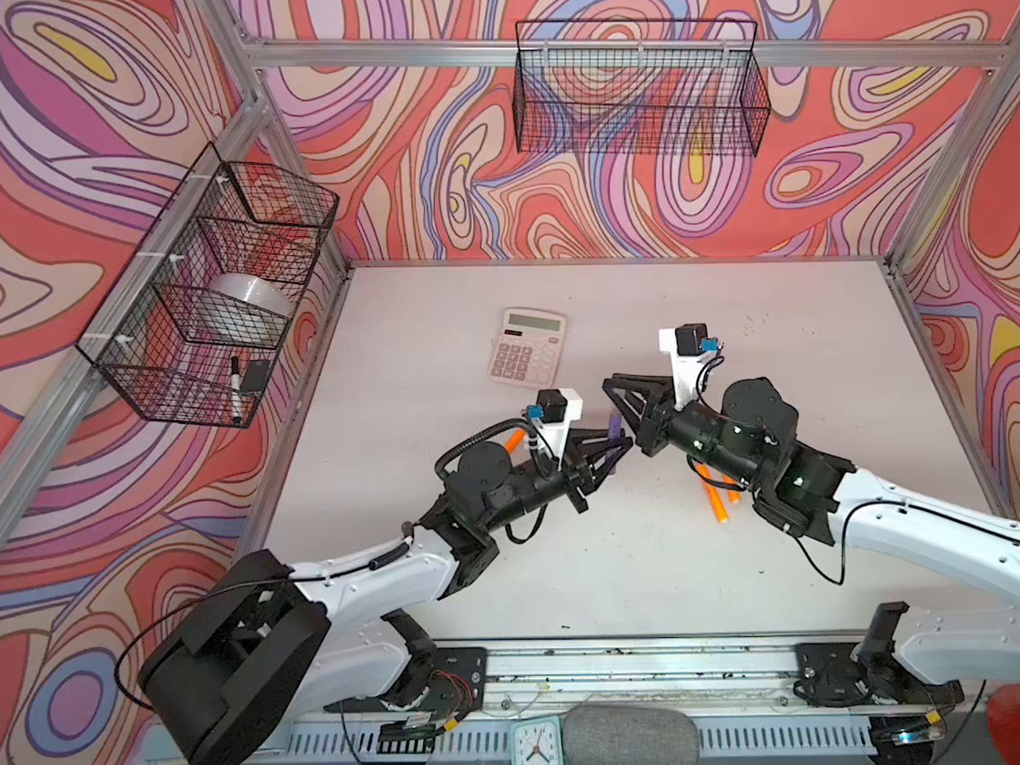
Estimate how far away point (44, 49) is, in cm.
59.5
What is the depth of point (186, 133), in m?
0.81
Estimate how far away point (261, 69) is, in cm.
92.4
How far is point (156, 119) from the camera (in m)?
0.75
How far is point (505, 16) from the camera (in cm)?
90.7
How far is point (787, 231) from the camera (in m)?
1.24
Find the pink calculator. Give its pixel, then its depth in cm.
(525, 351), 106.3 cm
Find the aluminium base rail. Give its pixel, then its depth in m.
(723, 676), 0.760 m
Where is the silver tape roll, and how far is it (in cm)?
(263, 295), 74.6 cm
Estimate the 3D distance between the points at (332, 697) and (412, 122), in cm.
85.7
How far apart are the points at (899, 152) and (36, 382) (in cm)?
130.3
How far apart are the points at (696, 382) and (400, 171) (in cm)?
75.3
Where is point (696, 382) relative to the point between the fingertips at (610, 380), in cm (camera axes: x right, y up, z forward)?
9.5, 0.4, -5.9
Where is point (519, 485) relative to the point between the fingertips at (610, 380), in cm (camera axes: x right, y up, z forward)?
-10.6, -11.8, -4.0
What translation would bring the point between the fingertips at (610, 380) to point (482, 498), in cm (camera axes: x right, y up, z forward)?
-13.8, -11.4, -9.8
